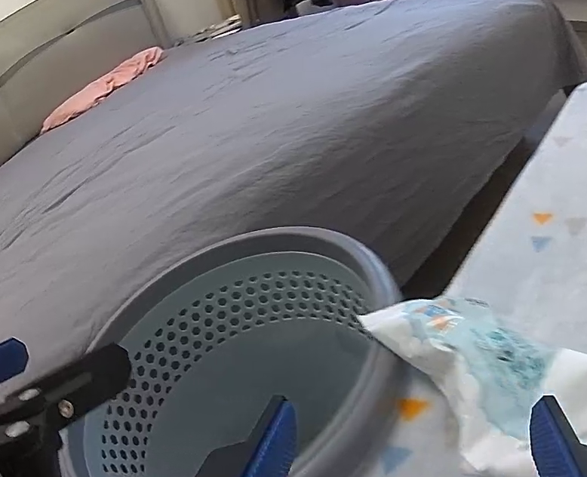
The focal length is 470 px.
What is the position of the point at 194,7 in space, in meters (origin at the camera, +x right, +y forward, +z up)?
(-0.698, 2.636, 1.440)

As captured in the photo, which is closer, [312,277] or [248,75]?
[312,277]

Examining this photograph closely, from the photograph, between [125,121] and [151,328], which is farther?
[125,121]

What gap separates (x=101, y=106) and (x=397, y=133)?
142.0cm

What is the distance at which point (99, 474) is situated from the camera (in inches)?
10.97

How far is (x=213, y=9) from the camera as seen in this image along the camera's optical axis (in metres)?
2.738

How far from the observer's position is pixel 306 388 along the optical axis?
1.487ft

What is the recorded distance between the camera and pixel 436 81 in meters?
0.656

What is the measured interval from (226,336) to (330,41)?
71.7 cm

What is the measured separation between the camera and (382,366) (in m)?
0.227

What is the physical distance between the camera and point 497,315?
250mm

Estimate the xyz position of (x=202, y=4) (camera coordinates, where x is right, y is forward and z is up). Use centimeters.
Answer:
(-65.6, 267.3, 147.9)

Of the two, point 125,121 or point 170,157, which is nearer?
point 170,157

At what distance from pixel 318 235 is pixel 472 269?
0.393 ft

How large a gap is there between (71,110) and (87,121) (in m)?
0.540

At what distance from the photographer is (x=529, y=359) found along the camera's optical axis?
7.11 inches

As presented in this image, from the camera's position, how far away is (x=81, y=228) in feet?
1.841

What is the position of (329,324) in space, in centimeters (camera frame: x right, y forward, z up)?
(3.1, 40.5, -7.5)

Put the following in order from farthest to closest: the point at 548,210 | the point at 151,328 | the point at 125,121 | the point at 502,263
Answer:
the point at 125,121 > the point at 151,328 > the point at 548,210 > the point at 502,263

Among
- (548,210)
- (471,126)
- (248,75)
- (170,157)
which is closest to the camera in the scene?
(548,210)

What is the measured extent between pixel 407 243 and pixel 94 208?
0.446 meters

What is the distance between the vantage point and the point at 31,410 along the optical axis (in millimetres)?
115

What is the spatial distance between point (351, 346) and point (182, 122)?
1.737 feet
